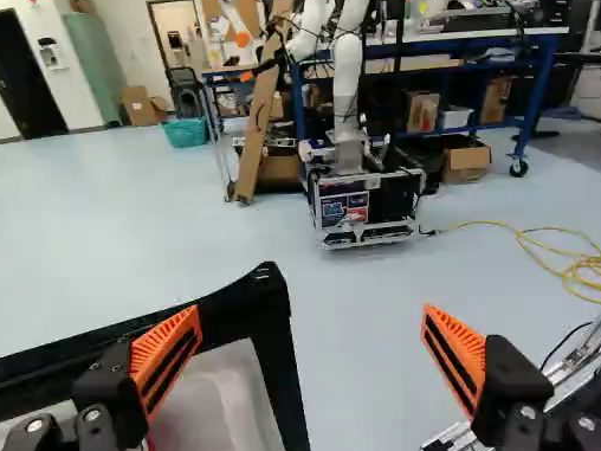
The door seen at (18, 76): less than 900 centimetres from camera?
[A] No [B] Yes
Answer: [B] Yes
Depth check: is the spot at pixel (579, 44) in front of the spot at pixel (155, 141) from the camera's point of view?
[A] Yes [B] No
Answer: [A] Yes
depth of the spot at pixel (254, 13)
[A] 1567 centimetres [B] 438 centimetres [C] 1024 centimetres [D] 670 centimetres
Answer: [B] 438 centimetres
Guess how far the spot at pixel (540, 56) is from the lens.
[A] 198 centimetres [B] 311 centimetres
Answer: [A] 198 centimetres
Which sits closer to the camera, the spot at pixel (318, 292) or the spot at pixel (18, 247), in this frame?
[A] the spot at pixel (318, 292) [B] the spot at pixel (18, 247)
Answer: [A] the spot at pixel (318, 292)
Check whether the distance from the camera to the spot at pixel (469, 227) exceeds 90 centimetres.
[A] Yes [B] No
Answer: [A] Yes
